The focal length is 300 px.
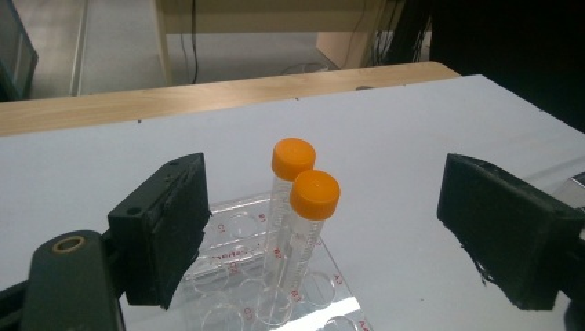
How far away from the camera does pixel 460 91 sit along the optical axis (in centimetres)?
50.6

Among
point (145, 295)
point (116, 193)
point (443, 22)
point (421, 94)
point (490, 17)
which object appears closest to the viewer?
point (145, 295)

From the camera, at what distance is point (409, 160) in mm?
348

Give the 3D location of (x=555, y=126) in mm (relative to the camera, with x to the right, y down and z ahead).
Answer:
(408, -62, 461)

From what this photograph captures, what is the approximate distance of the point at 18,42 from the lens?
4.503 ft

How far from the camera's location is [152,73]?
1.763 metres

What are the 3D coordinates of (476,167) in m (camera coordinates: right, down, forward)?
(0.053, 0.000, 0.086)

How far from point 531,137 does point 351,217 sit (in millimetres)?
338

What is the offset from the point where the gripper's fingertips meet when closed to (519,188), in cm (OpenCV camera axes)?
(4.7, 0.4, -3.7)

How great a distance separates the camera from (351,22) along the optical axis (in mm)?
1649

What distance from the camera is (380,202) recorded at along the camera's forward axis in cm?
29.4

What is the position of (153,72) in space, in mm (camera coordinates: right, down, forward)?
(-824, -556, 1773)

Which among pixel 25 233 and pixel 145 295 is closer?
pixel 145 295

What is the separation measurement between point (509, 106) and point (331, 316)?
1.681 feet

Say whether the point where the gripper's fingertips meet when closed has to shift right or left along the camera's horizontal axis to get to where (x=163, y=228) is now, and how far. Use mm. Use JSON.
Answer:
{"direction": "left", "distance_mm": 39}

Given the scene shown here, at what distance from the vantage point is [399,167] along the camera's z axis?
33.7 centimetres

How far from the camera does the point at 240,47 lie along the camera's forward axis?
2.185 m

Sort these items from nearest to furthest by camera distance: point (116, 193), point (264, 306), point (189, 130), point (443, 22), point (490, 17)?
point (264, 306) → point (116, 193) → point (189, 130) → point (490, 17) → point (443, 22)

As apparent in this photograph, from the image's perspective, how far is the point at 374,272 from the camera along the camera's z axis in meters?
0.238

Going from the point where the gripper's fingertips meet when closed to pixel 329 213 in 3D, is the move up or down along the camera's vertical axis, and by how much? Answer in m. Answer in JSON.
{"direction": "down", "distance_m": 0.018}

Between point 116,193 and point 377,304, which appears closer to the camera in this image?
point 377,304

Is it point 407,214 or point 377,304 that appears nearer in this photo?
point 377,304

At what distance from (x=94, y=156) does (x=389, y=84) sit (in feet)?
1.498

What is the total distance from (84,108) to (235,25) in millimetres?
1223

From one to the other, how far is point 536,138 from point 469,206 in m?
0.452

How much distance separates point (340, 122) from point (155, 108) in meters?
0.240

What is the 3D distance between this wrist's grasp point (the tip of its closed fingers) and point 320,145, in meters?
0.238
